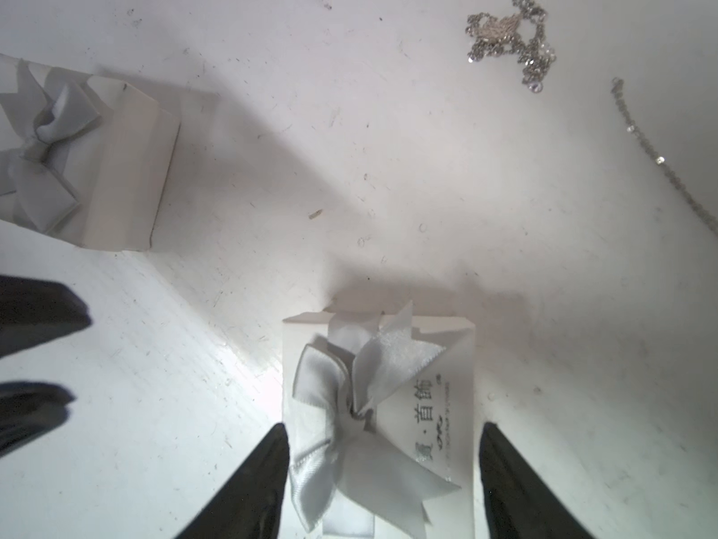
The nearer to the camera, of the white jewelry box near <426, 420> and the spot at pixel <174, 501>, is the white jewelry box near <426, 420>.
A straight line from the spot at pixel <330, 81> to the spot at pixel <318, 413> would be 6 inches long.
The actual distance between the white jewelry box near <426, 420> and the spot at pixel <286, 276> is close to 4 inches.
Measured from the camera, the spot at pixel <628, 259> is 5 inches away.
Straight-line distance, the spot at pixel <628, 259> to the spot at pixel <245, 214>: 8 inches.
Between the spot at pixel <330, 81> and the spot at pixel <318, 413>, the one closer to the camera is the spot at pixel <318, 413>.
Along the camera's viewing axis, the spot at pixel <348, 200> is 6 inches out.
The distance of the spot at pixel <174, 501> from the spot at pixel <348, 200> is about 7 inches.
